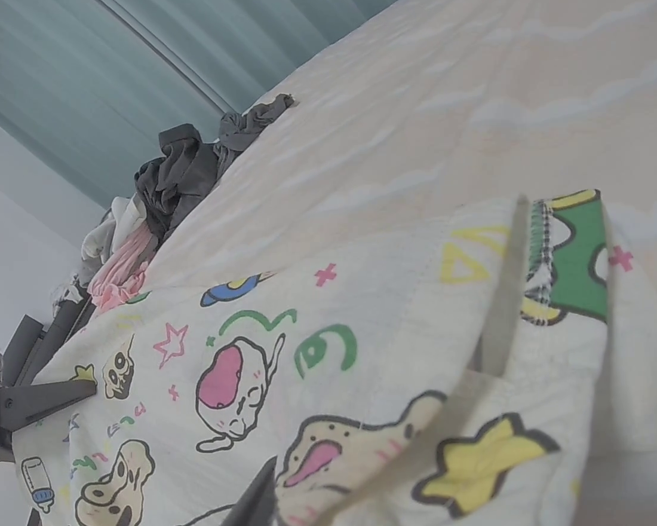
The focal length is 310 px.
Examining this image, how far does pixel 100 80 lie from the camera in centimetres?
138.0

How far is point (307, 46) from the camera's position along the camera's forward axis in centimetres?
120.8

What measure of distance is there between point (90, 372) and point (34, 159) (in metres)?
2.907

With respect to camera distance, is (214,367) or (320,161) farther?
(320,161)

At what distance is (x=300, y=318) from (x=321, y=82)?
61.0 centimetres

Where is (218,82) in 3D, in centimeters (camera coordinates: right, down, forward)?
(-52.5, -91.1, 138.4)

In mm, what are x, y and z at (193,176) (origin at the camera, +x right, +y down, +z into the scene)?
(-263, -175, 569)

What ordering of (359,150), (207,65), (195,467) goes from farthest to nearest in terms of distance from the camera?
1. (207,65)
2. (359,150)
3. (195,467)

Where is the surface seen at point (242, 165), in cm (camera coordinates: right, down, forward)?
(-15.5, -18.1, 54.4)

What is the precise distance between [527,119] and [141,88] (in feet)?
6.344

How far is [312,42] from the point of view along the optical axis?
3.916ft

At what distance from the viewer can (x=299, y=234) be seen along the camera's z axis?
220mm

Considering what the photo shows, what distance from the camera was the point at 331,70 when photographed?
1.981ft

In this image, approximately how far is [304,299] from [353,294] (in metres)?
0.020

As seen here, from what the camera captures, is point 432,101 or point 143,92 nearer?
point 432,101

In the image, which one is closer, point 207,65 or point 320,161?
point 320,161

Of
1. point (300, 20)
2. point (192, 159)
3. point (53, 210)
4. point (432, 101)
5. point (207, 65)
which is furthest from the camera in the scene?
point (53, 210)

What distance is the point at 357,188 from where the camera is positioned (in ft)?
0.683

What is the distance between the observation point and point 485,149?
0.484ft

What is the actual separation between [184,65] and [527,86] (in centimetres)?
167.4

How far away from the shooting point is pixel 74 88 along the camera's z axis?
142.0cm

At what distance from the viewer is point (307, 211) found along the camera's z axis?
0.769 feet
